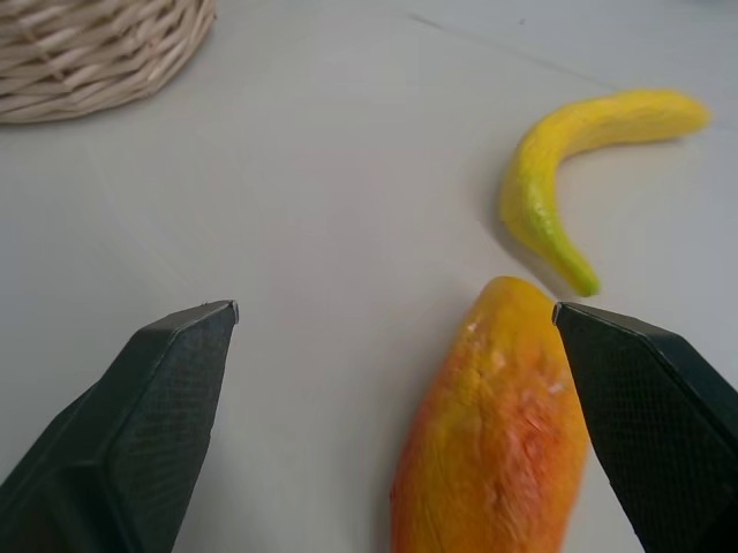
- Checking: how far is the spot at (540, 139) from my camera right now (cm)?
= 20.3
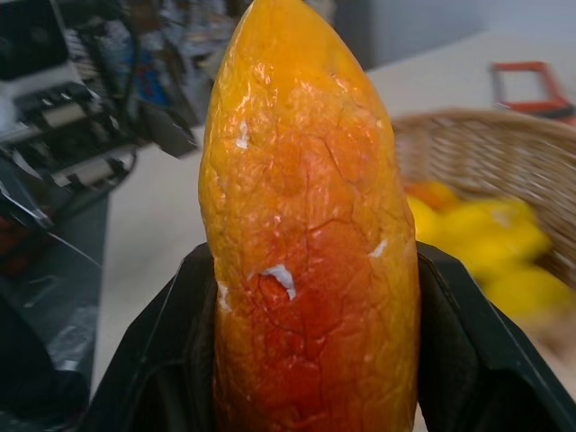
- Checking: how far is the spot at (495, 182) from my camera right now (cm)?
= 26.8
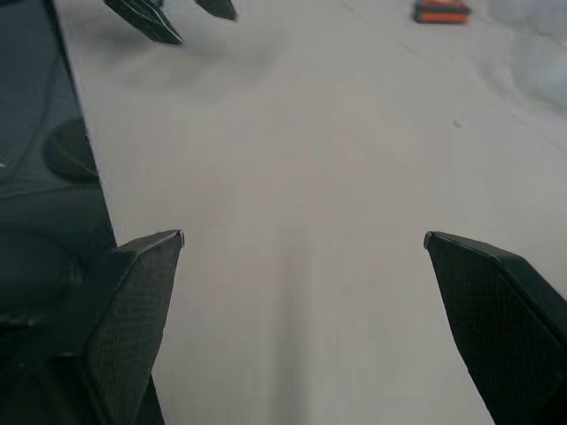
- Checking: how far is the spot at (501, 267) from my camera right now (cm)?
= 6.8
